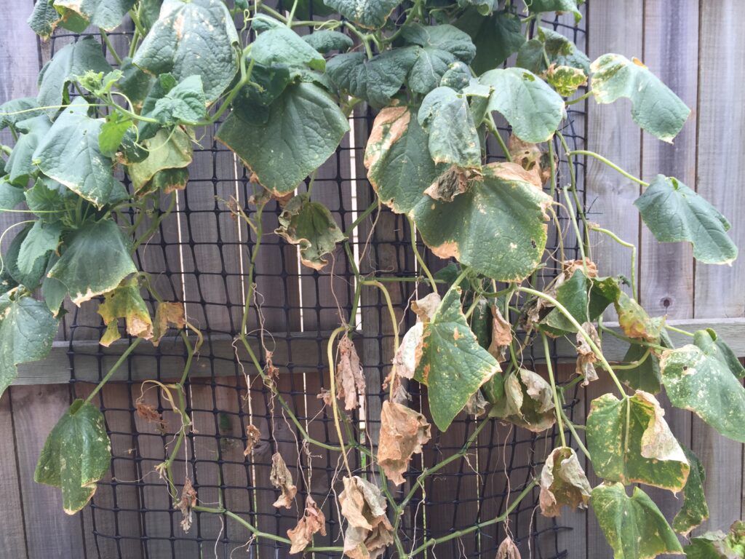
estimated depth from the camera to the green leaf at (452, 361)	37.6 inches
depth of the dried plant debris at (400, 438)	40.8 inches
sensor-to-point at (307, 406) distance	54.0 inches
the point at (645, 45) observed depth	54.3 inches
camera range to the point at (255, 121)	39.7 inches
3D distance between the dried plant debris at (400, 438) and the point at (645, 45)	30.9 inches
